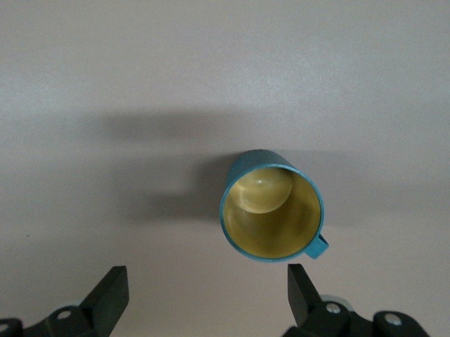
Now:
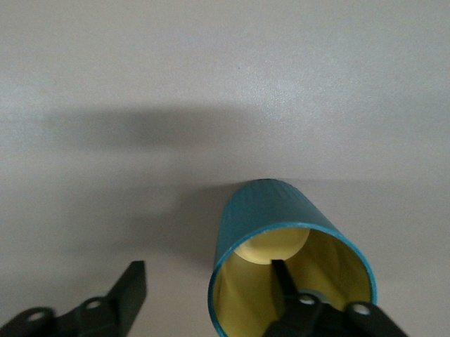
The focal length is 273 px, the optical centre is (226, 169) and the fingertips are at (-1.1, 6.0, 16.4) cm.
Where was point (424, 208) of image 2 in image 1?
[374, 172]
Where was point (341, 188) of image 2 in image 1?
[314, 157]
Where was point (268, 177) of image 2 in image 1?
[261, 148]
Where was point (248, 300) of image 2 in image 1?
[247, 231]
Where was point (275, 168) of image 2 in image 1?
[266, 142]
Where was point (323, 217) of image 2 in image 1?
[295, 168]
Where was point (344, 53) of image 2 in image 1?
[316, 58]
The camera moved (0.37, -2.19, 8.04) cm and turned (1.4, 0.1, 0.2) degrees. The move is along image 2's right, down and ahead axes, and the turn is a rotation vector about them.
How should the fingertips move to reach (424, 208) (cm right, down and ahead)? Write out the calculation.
Same point in image 1: (374, 172)
Lens distortion: small
Corrected for the turn = (374, 172) rotated by (-1.4, -0.1, -0.2) degrees = (373, 178)
Shift in x = 373 − 424 = -51 px
Pixels from centre = 373 − 226 = 147 px
Depth = (focal length × move right − pixels from centre × move ahead) / shift = (273 × 0.37 − 147 × 8.04) / (-51) = (101.01 − 1181.88) / (-51) = -1080.87 / (-51) = 21.2 cm
Right of the camera = (x − centre x) × depth / focal length = (424 − 226) × 21.2 / 273 = 15.4 cm
Down from the camera = (y − centre y) × depth / focal length = (208 − 169) × 21.2 / 273 = 3.0 cm
From the fingertips = (right, down, depth) − fingertips = (15.4, 3.0, 21.2) − (-1.1, 6.0, 16.4) = (16.5, -3.0, 4.8) cm
Between the fingers? no
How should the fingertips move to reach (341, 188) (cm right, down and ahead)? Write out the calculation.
Same point in image 1: (314, 157)
Lens distortion: small
Corrected for the turn = (314, 157) rotated by (-1.4, -0.1, -0.2) degrees = (313, 163)
Shift in x = 313 − 341 = -28 px
Pixels from centre = 313 − 226 = 87 px
Depth = (focal length × move right − pixels from centre × move ahead) / shift = (273 × 0.37 − 87 × 8.04) / (-28) = (101.01 − 699.48) / (-28) = -598.47 / (-28) = 21.4 cm
Right of the camera = (x − centre x) × depth / focal length = (341 − 226) × 21.4 / 273 = 9.0 cm
Down from the camera = (y − centre y) × depth / focal length = (188 − 169) × 21.4 / 273 = 1.5 cm
From the fingertips = (right, down, depth) − fingertips = (9.0, 1.5, 21.4) − (-1.1, 6.0, 16.4) = (10.1, -4.5, 5.0) cm
Between the fingers? no
